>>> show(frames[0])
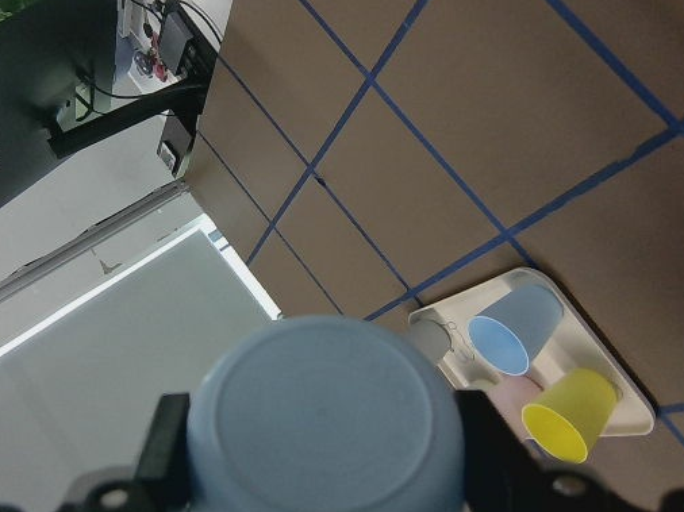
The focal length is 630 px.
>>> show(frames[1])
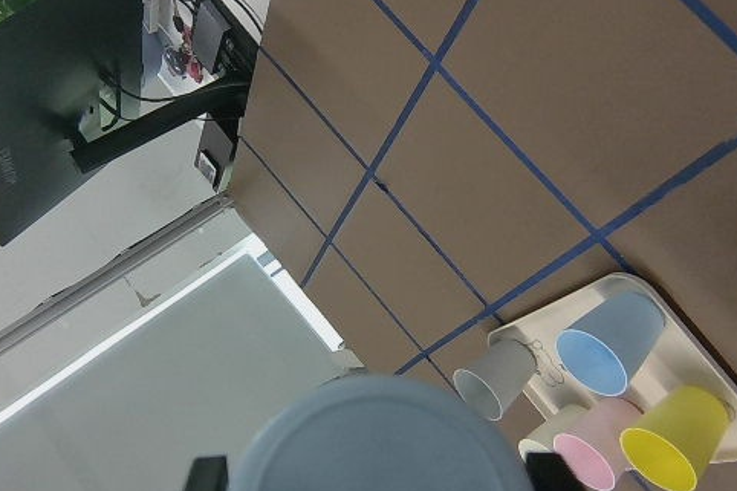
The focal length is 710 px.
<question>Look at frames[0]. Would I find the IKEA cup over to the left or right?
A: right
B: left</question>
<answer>A: right</answer>
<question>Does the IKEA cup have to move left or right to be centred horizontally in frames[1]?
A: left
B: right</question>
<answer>A: left</answer>
